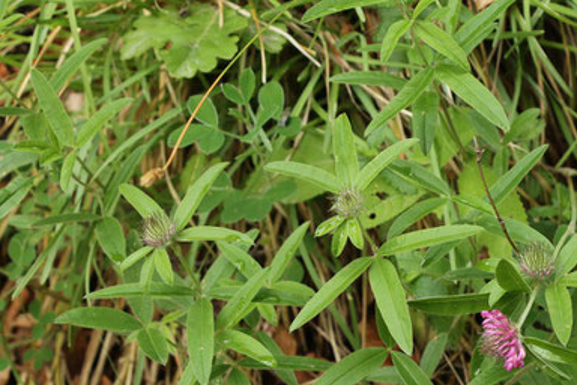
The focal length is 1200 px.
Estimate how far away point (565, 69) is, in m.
0.70
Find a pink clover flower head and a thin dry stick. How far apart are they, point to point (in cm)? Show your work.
Pink clover flower head: pixel (502, 340), depth ≈ 49.4 cm
Thin dry stick: pixel (489, 194), depth ≈ 52.7 cm
Difference across the image ≈ 6.3 cm
Depth difference = 52.7 − 49.4 = 3.3 cm
Total distance = √(difference across the image² + depth difference²) = √(6.3² + 3.3²) = 7.1 cm
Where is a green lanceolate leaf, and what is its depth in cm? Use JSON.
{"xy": [427, 238], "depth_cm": 50.6}
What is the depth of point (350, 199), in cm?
49.4
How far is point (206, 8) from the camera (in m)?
0.69
